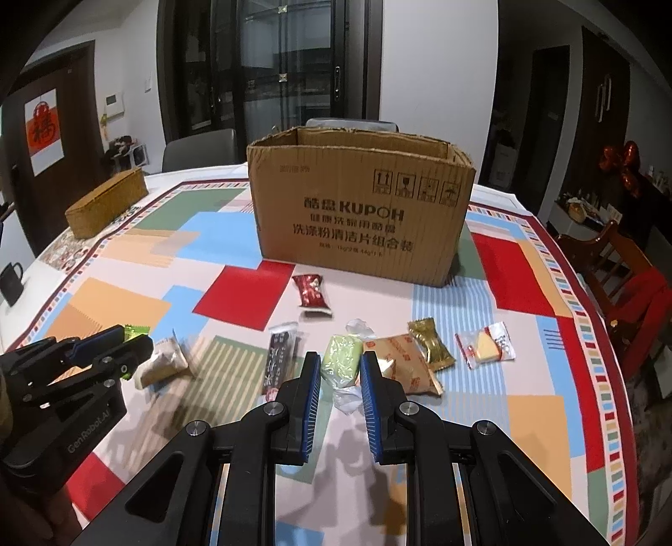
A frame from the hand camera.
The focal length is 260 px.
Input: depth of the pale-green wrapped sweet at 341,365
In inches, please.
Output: 4.5
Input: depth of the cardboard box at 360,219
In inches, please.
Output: 10.0
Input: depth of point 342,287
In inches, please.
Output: 11.5
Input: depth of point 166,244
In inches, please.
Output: 14.5
